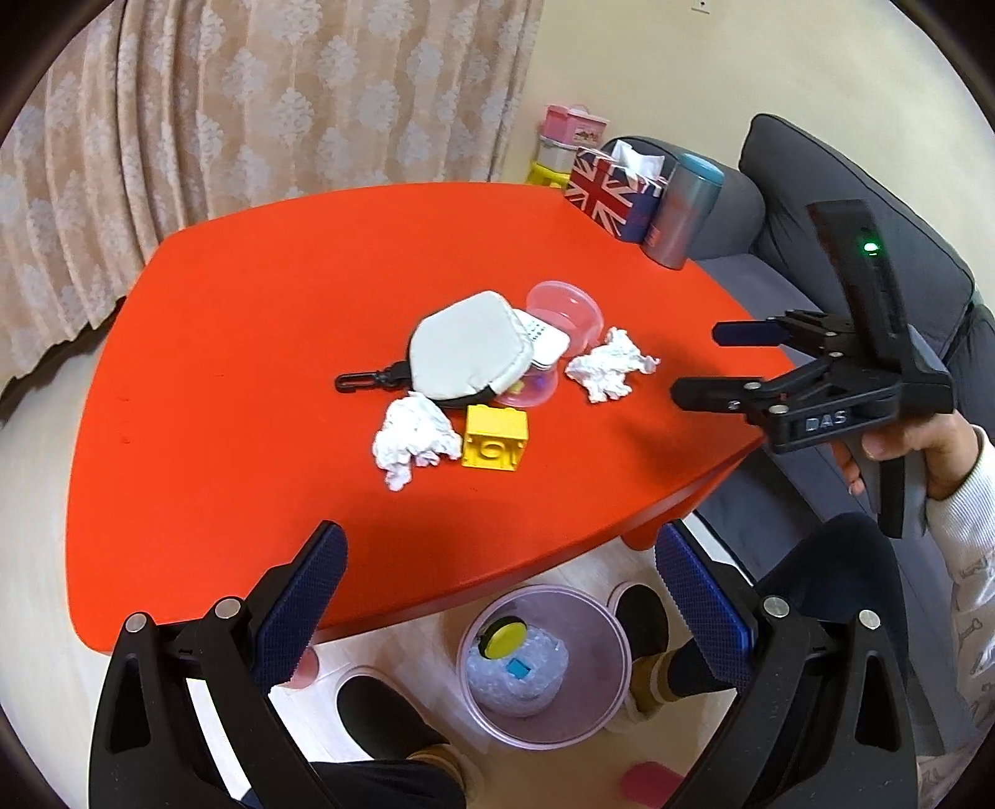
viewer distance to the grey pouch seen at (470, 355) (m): 0.222
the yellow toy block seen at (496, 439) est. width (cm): 3.4
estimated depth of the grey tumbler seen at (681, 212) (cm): 39.6
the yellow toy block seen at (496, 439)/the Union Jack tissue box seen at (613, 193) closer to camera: yellow toy block
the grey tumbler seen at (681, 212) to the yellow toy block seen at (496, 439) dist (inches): 16.1
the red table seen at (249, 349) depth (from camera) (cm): 23.8
